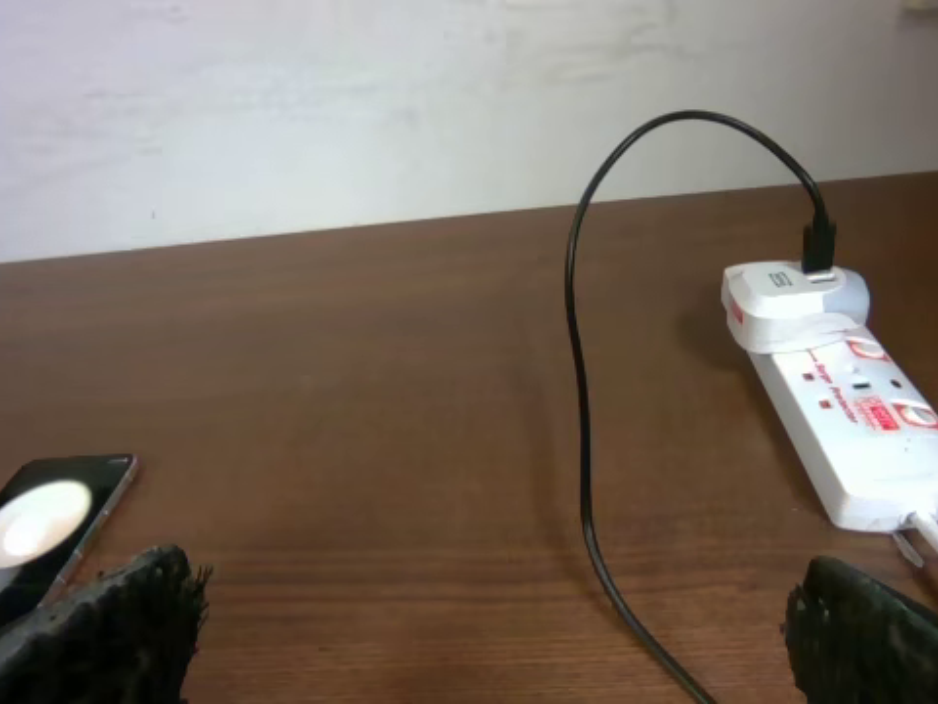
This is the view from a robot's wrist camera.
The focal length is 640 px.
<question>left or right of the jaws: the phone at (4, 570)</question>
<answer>That's left.</answer>
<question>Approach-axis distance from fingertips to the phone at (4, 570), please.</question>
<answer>Roughly 16 centimeters ahead of the tips.</answer>
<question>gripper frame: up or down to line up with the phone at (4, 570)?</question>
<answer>It's down in the gripper's frame.</answer>
